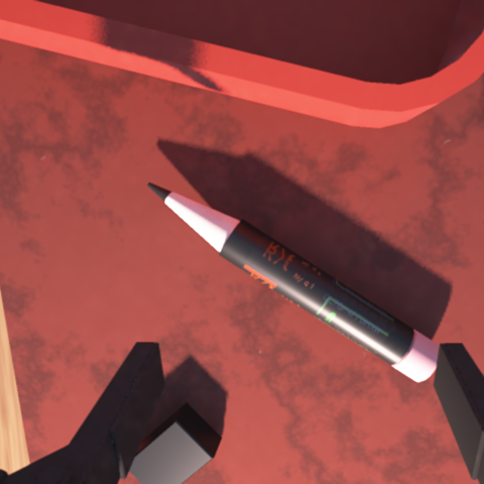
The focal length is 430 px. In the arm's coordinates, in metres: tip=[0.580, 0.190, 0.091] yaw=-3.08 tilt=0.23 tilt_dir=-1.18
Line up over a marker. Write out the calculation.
Marker: pixel (309, 287)
Spot straight below the gripper: (308, 308)
Offset right in the image ~ 0.002 m
Offset up in the image ~ 0.015 m
Image right, in the arm's axes = (cos(yaw), sin(yaw)) = (cos(-3.08), sin(-3.08)) = (-0.998, -0.062)
Image up, in the arm's axes = (-sin(yaw), cos(yaw)) = (0.062, -0.998)
Move = offset right * image right + offset up * image up = 0.002 * (-0.998, -0.062) + 0.015 * (0.062, -0.998) = (-0.001, -0.015) m
New position = tip + move = (0.580, 0.190) + (-0.001, -0.015) = (0.579, 0.175) m
Distance to move = sqrt((-0.001)**2 + (-0.015)**2) = 0.015 m
Lined up before moving (within 0.02 m)? 0.015 < 0.02, so yes
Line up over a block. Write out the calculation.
Block: pixel (175, 449)
Spot straight below the gripper: (308, 308)
Offset right in the image ~ -0.056 m
Offset up in the image ~ -0.060 m
Image right, in the arm's axes = (cos(yaw), sin(yaw)) = (cos(-3.08), sin(-3.08)) = (-0.998, -0.062)
Image up, in the arm's axes = (-sin(yaw), cos(yaw)) = (0.062, -0.998)
Move = offset right * image right + offset up * image up = -0.056 * (-0.998, -0.062) + (-0.060) * (0.062, -0.998) = (0.052, 0.063) m
New position = tip + move = (0.580, 0.190) + (0.052, 0.063) = (0.632, 0.253) m
Distance to move = sqrt(0.052**2 + 0.063**2) = 0.082 m
Lined up before moving (within 0.02 m)? 0.082 >= 0.02, so no
